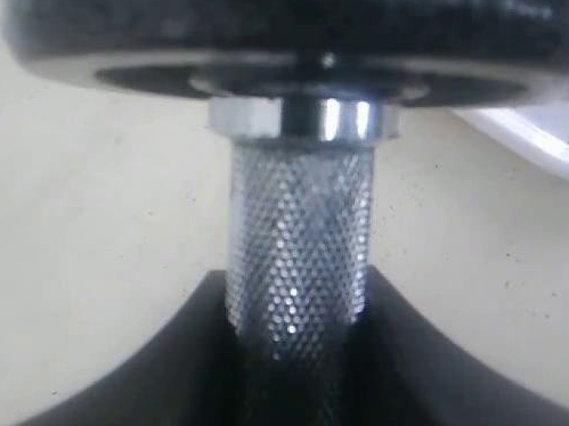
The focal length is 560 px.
Could you estimate how far the black disc at pixel x=316, y=1 is from the camera? In m, please.
about 0.058 meters
Compute the depth of the spot at pixel x=506, y=368 in camera coordinates. In m, please.
about 0.173 meters
From where this photo was taken, how far away is the spot at pixel x=82, y=240? In m, please.
about 0.237 meters
what depth is the spot at pixel x=381, y=256 at
In m, please.
about 0.197 meters
Less than 0.3 meters from the camera: is that where the spot at pixel x=384, y=204 is?
yes
